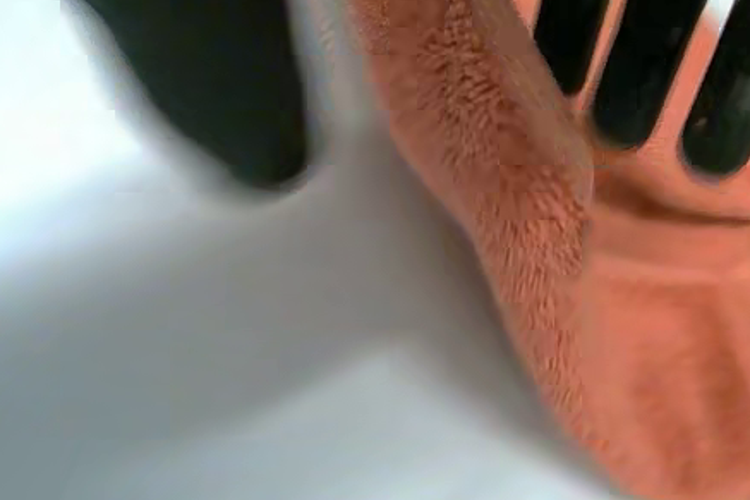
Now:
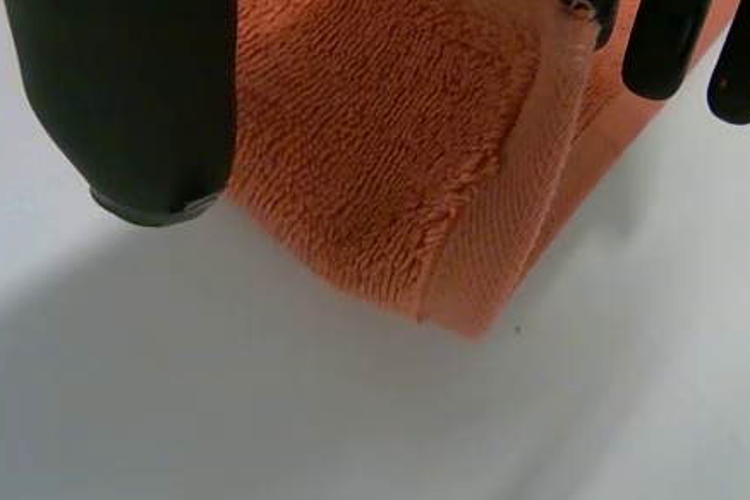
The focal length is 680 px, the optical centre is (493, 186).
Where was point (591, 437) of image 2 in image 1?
out of view
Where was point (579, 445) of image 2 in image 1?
out of view
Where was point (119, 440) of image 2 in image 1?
out of view
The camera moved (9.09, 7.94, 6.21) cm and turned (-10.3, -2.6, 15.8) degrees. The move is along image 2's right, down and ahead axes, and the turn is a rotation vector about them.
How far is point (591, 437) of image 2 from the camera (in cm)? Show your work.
Match in image 1: out of view, so can't triangulate
Estimated depth ≈ 17.4 cm
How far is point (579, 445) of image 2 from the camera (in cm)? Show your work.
Match in image 1: out of view, so can't triangulate
Estimated depth ≈ 17.1 cm
